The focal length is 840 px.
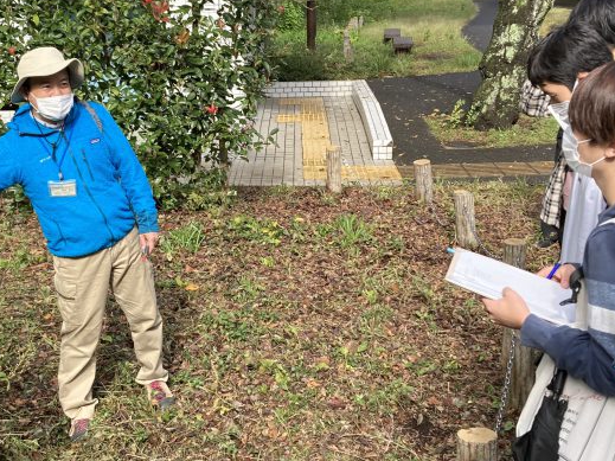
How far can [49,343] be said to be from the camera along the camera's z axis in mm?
5584

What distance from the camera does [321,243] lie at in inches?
303

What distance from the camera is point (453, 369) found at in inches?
220

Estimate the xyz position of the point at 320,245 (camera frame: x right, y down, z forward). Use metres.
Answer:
(0.11, 0.14, 7.64)

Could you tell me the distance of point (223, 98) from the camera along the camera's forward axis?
8.41 m

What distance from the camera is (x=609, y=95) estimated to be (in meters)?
2.62

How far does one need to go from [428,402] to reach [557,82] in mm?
2130

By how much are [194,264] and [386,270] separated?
1634mm

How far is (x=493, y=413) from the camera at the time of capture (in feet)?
16.6

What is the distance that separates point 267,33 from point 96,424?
16.1 ft

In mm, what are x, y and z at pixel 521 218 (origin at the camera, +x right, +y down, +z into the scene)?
(2137, -119, 8668)

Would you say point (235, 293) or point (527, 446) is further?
point (235, 293)

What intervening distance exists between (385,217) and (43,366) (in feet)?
13.7

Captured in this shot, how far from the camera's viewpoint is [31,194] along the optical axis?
4.39m

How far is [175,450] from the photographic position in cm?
455

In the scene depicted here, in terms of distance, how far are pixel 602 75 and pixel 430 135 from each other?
35.0 feet

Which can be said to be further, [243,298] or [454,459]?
[243,298]

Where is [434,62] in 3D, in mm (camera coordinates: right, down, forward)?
(3061, -4109, 20874)

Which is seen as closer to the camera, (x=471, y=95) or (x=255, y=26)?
(x=255, y=26)

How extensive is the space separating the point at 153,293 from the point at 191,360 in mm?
878

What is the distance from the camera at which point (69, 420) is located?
474 centimetres

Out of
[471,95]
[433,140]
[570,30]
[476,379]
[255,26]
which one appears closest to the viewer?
[570,30]

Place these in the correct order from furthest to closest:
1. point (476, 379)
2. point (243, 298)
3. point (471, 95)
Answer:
point (471, 95) > point (243, 298) > point (476, 379)
